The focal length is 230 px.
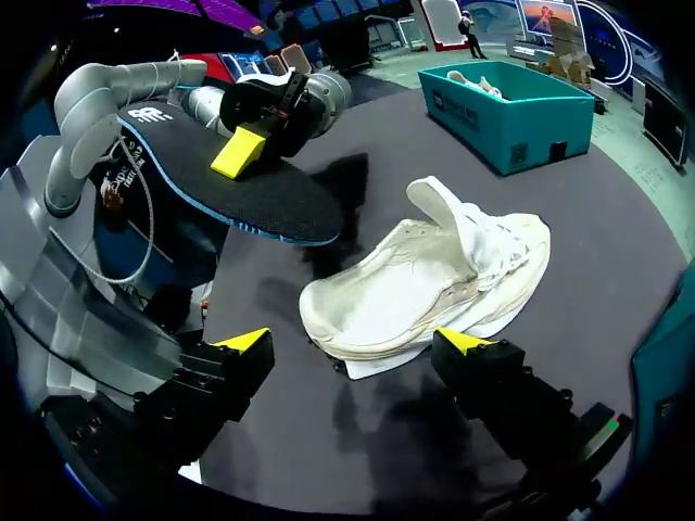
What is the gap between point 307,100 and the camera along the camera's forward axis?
0.637 feet

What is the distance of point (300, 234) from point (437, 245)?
142 mm

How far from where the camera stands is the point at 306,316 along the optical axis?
16.6 centimetres

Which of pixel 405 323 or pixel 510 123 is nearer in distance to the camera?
pixel 405 323

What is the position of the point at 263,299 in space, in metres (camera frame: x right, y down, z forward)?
(-0.143, 0.080, 0.348)

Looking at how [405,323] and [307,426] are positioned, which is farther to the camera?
[307,426]

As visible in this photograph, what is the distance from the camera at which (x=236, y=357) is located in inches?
2.79

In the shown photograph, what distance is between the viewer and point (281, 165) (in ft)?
0.581

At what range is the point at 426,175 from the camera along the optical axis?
1.301 feet

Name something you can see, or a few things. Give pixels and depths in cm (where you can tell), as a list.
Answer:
- insole [228,185]: 13.1 cm
- shoe [434,278]

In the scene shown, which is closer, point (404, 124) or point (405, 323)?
point (405, 323)

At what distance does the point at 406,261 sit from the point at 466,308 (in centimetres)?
8.1

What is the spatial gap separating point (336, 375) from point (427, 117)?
0.648m

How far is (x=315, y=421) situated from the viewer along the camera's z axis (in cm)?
20.7

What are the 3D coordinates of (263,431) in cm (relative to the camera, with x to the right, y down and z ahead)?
(-11.3, 23.3, 20.9)

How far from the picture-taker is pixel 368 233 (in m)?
0.356

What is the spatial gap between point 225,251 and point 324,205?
412 millimetres

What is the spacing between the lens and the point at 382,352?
0.174 m
